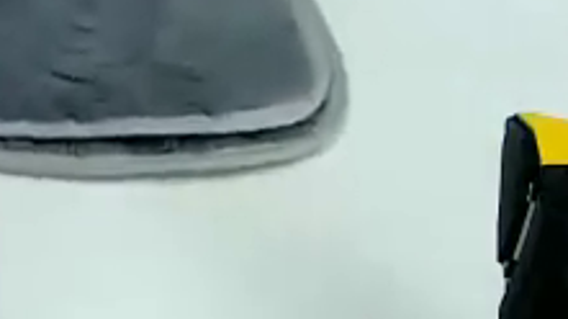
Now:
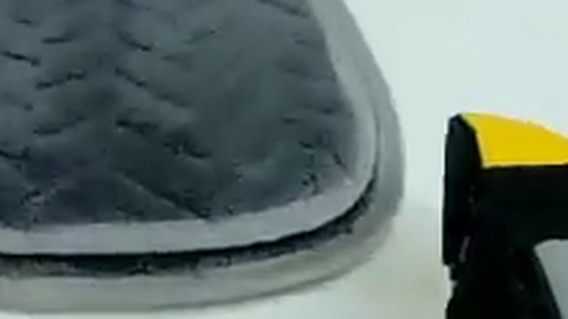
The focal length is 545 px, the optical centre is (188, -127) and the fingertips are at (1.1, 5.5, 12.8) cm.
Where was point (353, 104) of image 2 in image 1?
[316, 67]
